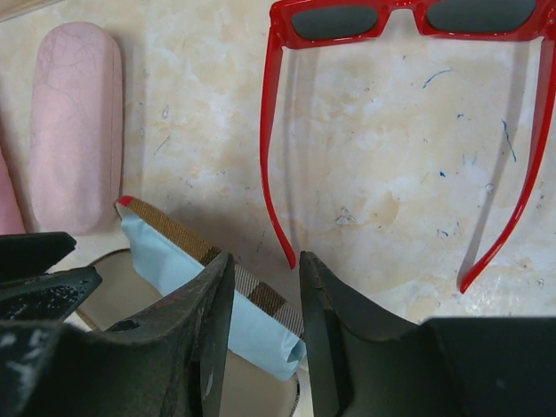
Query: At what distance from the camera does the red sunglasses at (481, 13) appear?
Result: The camera is separated from the red sunglasses at (481, 13) by 18.1 cm.
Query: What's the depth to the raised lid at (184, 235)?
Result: Measured from the camera, the raised lid at (184, 235) is 19.3 cm away.
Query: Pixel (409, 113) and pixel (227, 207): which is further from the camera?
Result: In this photo, of pixel (409, 113) and pixel (227, 207), the more distant one is pixel (227, 207).
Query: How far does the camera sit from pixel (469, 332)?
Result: In this image, the depth of pixel (469, 332) is roughly 3.4 cm.
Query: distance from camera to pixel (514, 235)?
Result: Pixel (514, 235) sits 18.9 cm from the camera.
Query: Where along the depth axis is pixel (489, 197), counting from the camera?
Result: The estimated depth of pixel (489, 197) from the camera is 19.4 cm.
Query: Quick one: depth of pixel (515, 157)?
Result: Relative to the camera, pixel (515, 157) sits at a depth of 19.2 cm.
